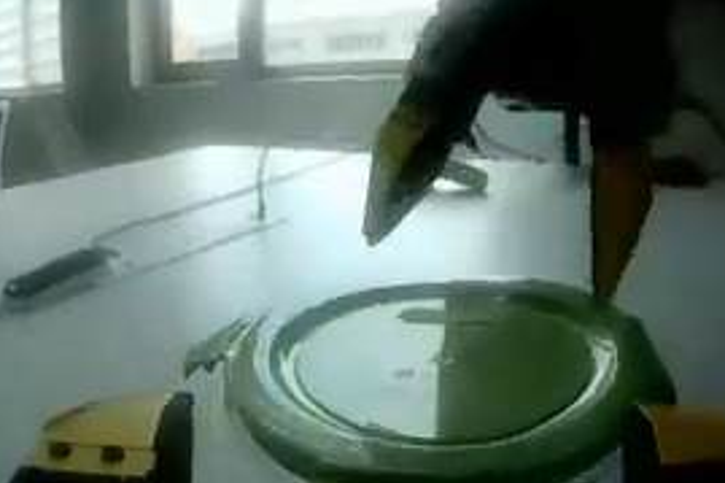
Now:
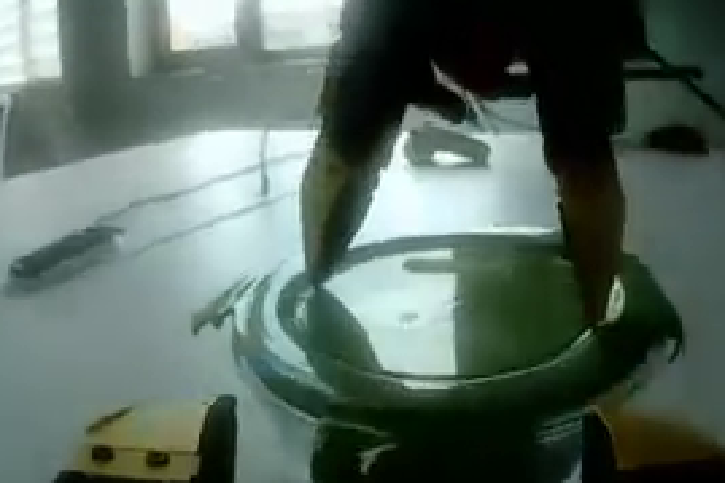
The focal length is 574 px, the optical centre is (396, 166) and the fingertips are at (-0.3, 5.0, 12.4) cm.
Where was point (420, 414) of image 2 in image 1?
[409, 476]
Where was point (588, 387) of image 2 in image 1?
[573, 459]
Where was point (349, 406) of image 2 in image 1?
[338, 467]
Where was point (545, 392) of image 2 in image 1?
[535, 460]
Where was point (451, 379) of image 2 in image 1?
[441, 442]
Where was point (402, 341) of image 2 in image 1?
[394, 398]
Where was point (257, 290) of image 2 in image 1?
[250, 335]
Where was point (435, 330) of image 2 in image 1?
[426, 388]
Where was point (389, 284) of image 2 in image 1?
[382, 336]
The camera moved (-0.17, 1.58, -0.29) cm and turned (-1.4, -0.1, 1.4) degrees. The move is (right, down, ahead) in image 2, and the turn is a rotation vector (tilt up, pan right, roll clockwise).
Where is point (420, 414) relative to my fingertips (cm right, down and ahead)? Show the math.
Match in image 1: (409, 476)
Lens distortion: too large to triangulate
Depth ≈ 14.2 cm
Right of the camera ≈ 0.6 cm
Down from the camera ≈ 6.6 cm
From the fingertips = (right, down, depth) − fingertips = (0.6, 6.6, 14.2) − (-0.3, 5.0, 12.4) = (0.9, 1.6, 1.8) cm
Would the fingertips close on that exact spot? no
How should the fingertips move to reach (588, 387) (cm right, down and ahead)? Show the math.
Match in image 1: (573, 459)
Lens distortion: too large to triangulate
Depth ≈ 14.9 cm
Right of the camera ≈ 5.5 cm
Down from the camera ≈ 6.3 cm
From the fingertips = (right, down, depth) − fingertips = (5.5, 6.3, 14.9) − (-0.3, 5.0, 12.4) = (5.8, 1.3, 2.5) cm
Would the fingertips close on that exact spot? no
